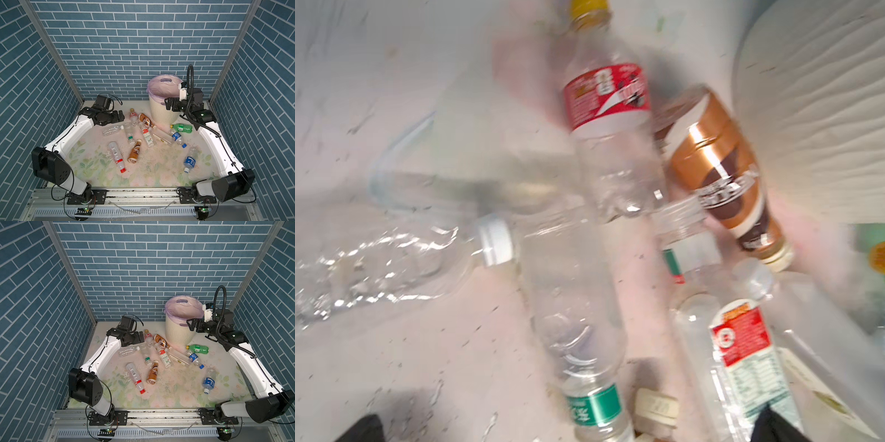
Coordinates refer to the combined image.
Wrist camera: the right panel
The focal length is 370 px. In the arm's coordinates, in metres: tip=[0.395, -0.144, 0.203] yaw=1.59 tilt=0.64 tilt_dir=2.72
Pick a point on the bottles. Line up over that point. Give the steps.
Bottles: at (586, 368)
Going straight down, the gripper lands at: (483, 315)
Error right in the picture ≈ 0.062 m
Error up in the picture ≈ -0.029 m
Picture right, in the arm's axes = (cos(yaw), sin(yaw)) = (cos(1.59), sin(1.59)) = (-0.019, 1.000)
Picture up, in the arm's axes = (-sin(yaw), cos(yaw)) = (-1.000, -0.019)
Move = error right × picture right + error up × picture up = 0.062 × (-0.019, 1.000) + (-0.029) × (-1.000, -0.019) = (0.028, 0.063) m
New position = tip + move = (0.395, -0.144) + (0.028, 0.063) = (0.423, -0.081) m
Length of the move = √(0.028² + 0.063²) = 0.069 m
Lined up before moving (within 0.02 m)? 0.069 ≥ 0.02, so no
